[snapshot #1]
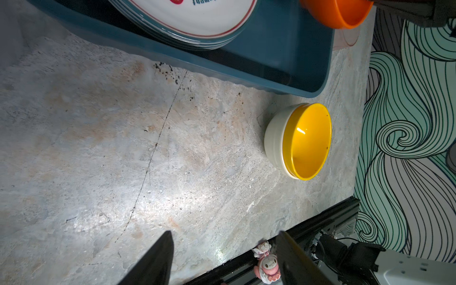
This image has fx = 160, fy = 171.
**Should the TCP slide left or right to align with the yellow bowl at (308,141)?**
right

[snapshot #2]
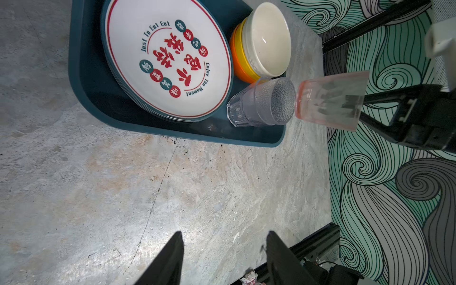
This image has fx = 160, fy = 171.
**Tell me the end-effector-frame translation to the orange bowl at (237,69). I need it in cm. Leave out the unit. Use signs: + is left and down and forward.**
(-2.9, -7.4, 28.1)

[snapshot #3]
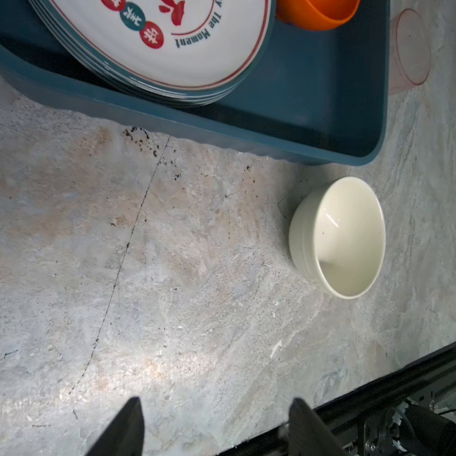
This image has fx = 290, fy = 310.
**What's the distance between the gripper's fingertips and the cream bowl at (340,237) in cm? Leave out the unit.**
29.6

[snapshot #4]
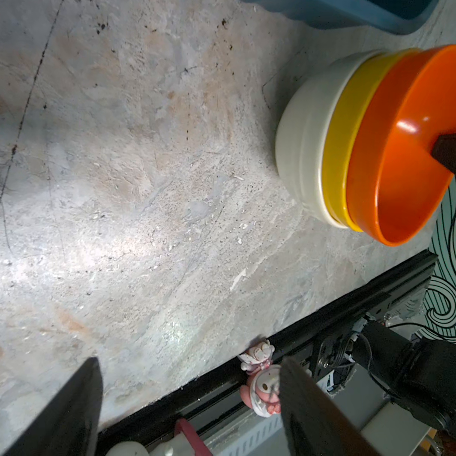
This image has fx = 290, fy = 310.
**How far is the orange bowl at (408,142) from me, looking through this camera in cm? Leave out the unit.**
21.1

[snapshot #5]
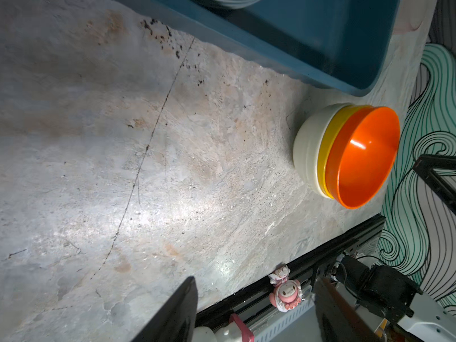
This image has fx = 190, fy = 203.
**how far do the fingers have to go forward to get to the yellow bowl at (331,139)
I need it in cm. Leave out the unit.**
13.5

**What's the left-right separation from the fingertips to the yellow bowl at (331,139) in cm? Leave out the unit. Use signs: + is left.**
-8.3

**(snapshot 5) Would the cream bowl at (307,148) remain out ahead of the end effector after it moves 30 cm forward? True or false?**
false

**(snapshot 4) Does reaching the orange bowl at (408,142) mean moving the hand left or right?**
right

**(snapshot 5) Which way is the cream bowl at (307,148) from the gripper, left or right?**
right

